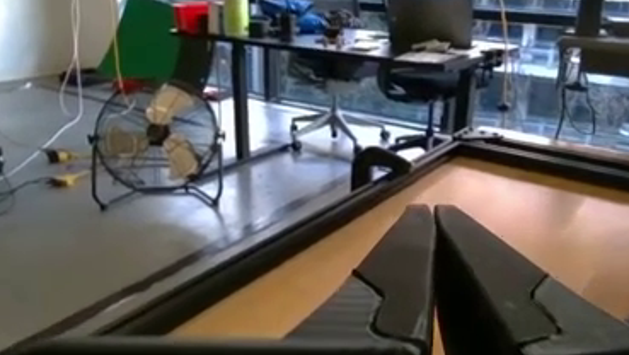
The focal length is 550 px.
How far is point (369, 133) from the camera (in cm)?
348.7
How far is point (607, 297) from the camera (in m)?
0.452
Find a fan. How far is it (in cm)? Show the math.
Location: (157, 133)
Edge pixels: (155, 87), (155, 192)
Size in the image = 192 − 87 = 105 px
Real size ≈ 46.9 cm
Depth = focal length × real size ÷ size in the image = 550 × 46.9 ÷ 105 = 245.7 cm
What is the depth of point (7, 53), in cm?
391.3
